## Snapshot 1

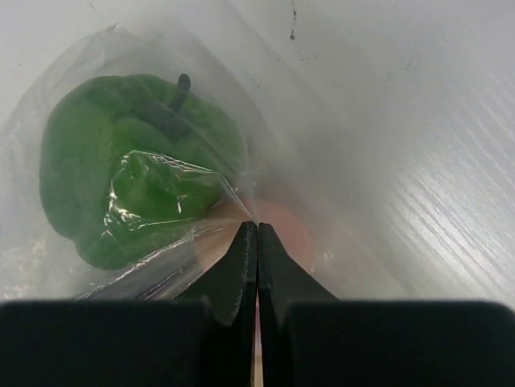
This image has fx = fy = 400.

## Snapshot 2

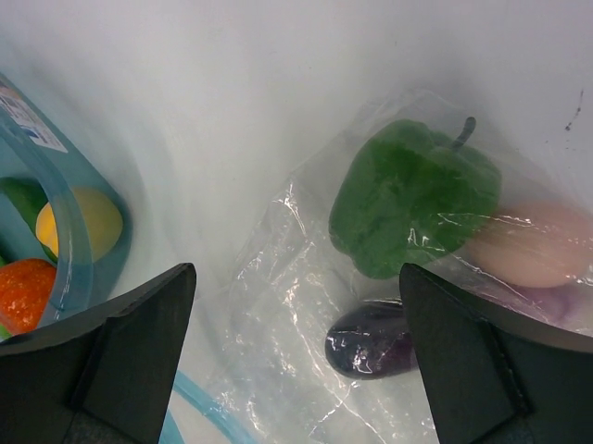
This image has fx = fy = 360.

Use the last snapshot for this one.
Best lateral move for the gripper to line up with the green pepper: right.
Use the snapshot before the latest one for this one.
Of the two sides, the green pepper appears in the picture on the left.
